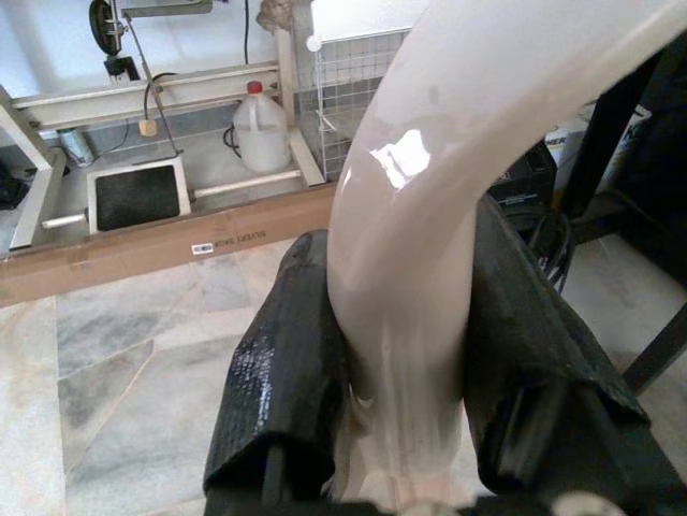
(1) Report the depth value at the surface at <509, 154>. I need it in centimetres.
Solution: 7.4 centimetres.
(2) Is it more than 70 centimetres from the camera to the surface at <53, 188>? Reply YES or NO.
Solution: YES.
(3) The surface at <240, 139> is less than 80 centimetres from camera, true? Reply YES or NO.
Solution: NO.
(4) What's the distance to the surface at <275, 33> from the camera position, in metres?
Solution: 1.081 metres.
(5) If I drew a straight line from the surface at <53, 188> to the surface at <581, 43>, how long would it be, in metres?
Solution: 1.368 metres.
